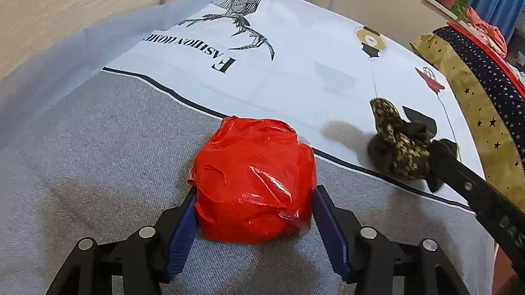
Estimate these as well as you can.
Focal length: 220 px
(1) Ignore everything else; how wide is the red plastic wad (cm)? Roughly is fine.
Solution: Approximately 7 centimeters
